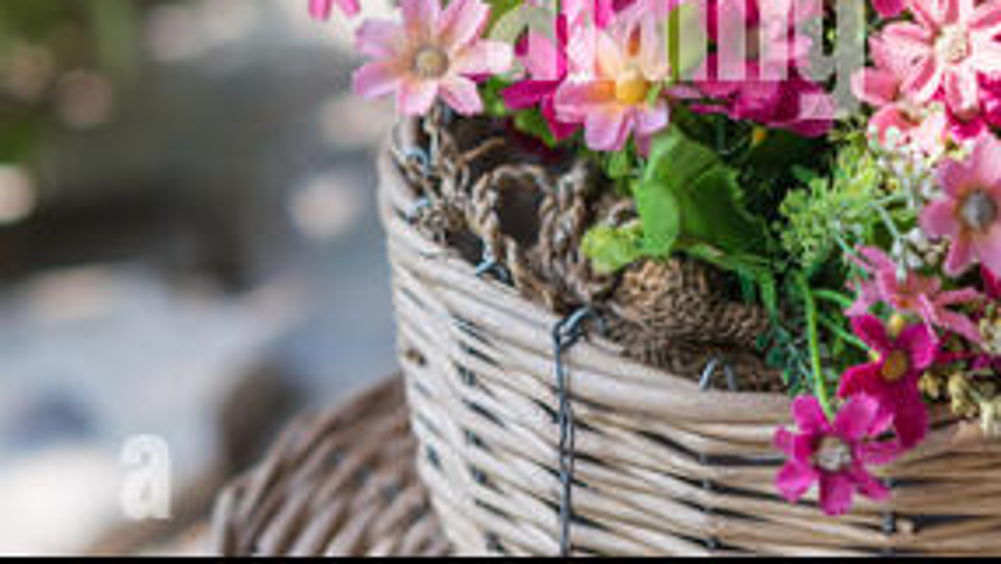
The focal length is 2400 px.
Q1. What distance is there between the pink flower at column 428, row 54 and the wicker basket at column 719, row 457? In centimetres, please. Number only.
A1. 13.0

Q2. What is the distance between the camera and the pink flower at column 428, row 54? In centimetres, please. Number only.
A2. 61.2

